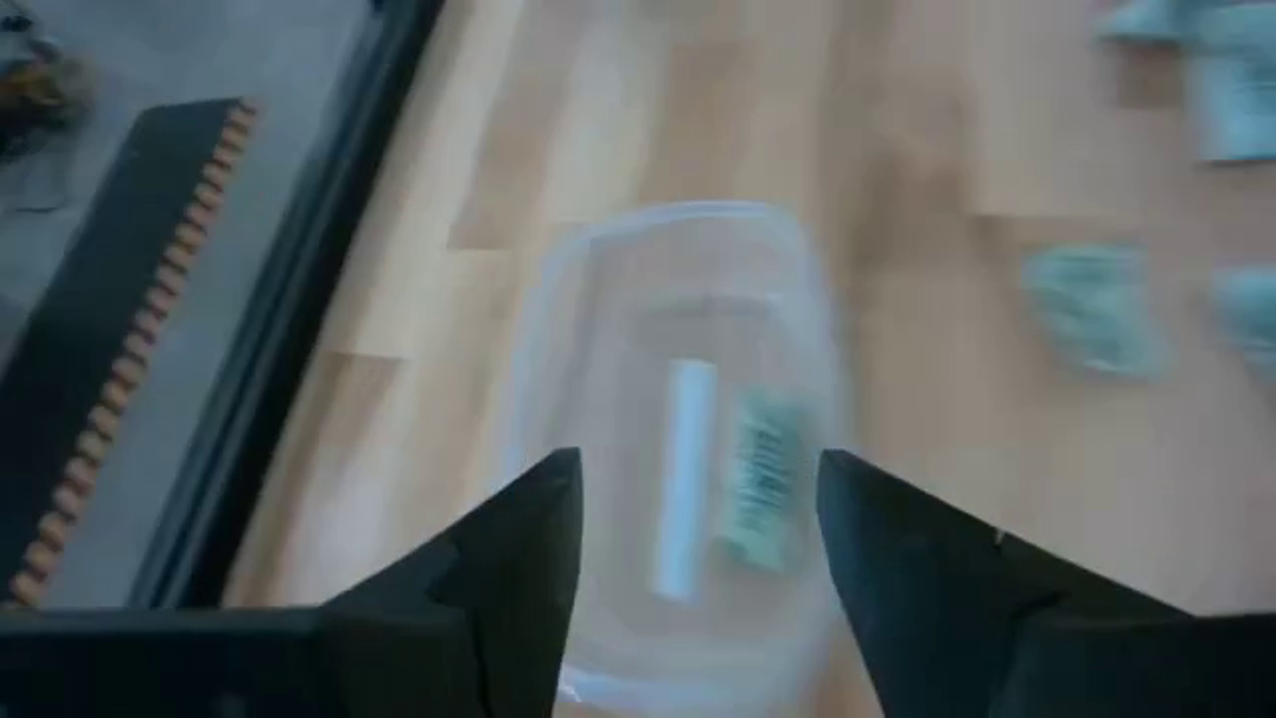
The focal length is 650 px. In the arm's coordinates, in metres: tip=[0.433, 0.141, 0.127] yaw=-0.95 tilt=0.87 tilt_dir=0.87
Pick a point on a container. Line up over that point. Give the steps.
Container: at (674, 318)
Spot straight below the gripper: (776, 581)
Offset right in the picture ≈ -0.028 m
Offset up in the picture ≈ 0.096 m
Picture right, in the arm's axes = (cos(yaw), sin(yaw)) = (cos(-0.95), sin(-0.95)) = (0.582, -0.813)
Picture up, in the arm's axes = (-sin(yaw), cos(yaw)) = (0.813, 0.582)
Move = offset right * picture right + offset up * picture up = -0.028 * (0.582, -0.813) + 0.096 * (0.813, 0.582) = (0.062, 0.079) m
Target = tip + move = (0.433, 0.141) + (0.062, 0.079) = (0.495, 0.220) m
Distance to move = sqrt(0.062^2 + 0.079^2) = 0.100 m
Lined up to begin with (within 0.02 m)? 0.100 >= 0.02, so no
